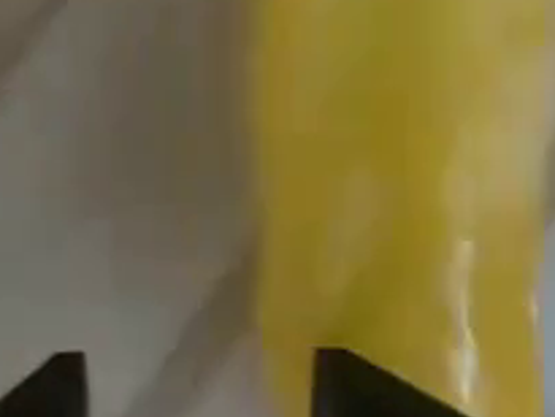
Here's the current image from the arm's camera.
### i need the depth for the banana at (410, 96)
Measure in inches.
4.9 inches.

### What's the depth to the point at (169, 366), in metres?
0.146 metres.

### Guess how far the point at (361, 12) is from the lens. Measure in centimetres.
12.1 centimetres.

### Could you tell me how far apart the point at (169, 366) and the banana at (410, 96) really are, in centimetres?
5.9 centimetres.

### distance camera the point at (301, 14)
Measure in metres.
0.120 metres.

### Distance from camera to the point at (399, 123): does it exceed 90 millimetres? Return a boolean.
True

